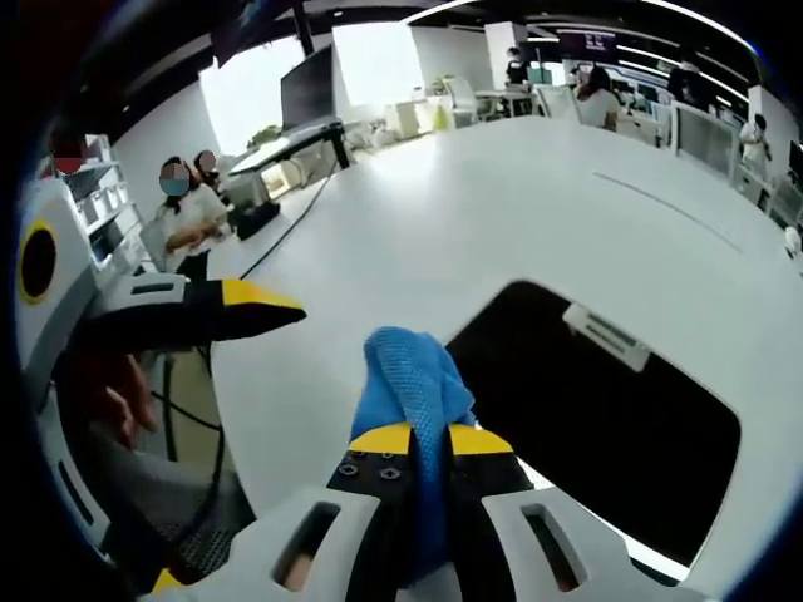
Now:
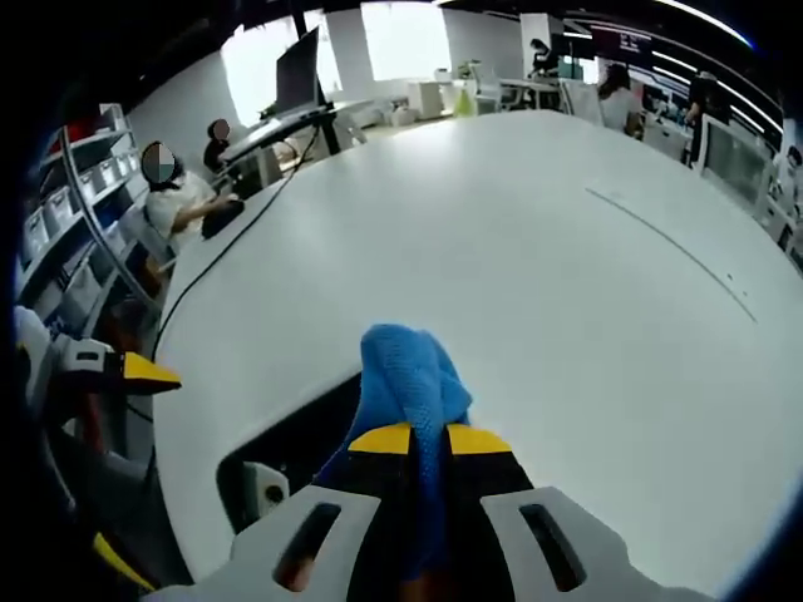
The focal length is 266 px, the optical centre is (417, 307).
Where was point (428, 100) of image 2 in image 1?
[406, 120]
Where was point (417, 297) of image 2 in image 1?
[512, 248]
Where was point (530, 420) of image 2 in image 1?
[624, 310]
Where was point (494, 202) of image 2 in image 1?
[532, 186]
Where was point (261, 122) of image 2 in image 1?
[249, 150]
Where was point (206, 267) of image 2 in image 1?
[255, 261]
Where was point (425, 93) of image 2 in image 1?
[402, 113]
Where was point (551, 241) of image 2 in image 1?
[585, 209]
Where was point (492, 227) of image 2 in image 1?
[540, 202]
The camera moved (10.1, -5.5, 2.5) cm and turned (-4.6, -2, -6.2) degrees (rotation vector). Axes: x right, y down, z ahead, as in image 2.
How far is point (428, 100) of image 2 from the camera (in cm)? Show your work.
In image 1: (406, 120)
Lens distortion: too large to triangulate
Estimated depth ~ 328.2 cm
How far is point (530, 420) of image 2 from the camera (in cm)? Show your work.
In image 1: (624, 310)
Lens distortion: too large to triangulate
Estimated depth ~ 12.8 cm
